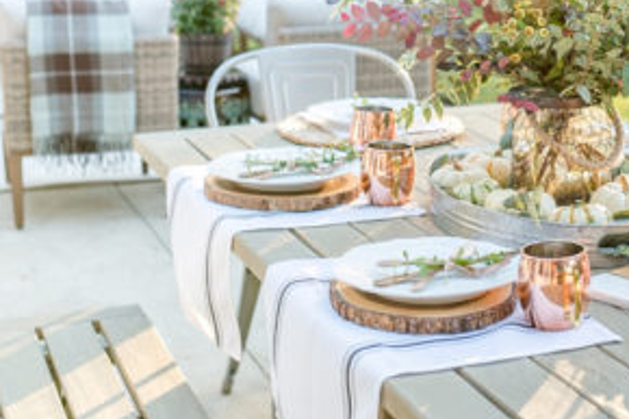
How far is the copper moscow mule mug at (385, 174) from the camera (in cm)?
265.6
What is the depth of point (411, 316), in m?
1.988
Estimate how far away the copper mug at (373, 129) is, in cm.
285.4
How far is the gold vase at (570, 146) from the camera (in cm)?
242.4
